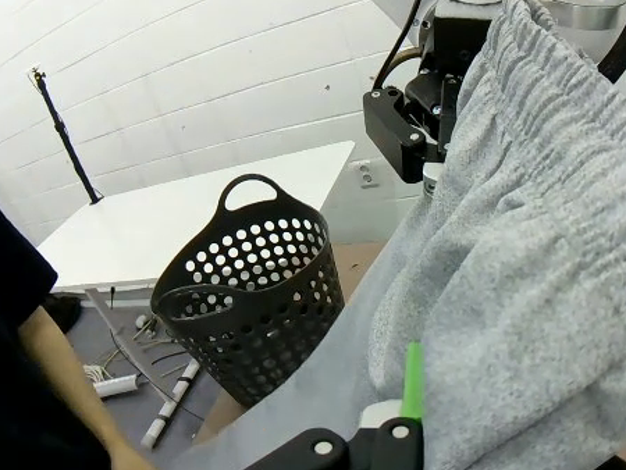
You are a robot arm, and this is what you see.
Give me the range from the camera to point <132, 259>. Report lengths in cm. 126.4 centimeters
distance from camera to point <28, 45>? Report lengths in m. 2.173 meters
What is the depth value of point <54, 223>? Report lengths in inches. 112.7 inches
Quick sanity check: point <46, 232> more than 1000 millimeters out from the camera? Yes
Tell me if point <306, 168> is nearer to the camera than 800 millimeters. No
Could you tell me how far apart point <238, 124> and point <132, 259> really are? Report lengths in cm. 96.9 centimeters
